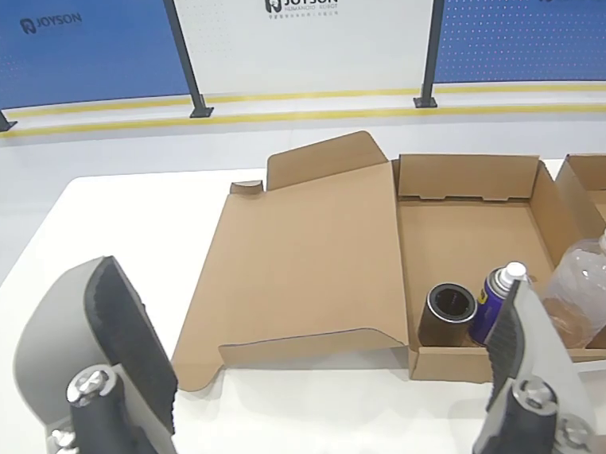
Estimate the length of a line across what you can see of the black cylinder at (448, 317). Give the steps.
Real span ≈ 4.5 cm
Edges: (423, 310), (469, 323)
Apparent span = sqrt((469 - 423)^2 + (323 - 310)^2) = 48 px
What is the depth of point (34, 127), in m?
2.57
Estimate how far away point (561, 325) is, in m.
0.37
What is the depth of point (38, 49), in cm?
229.1
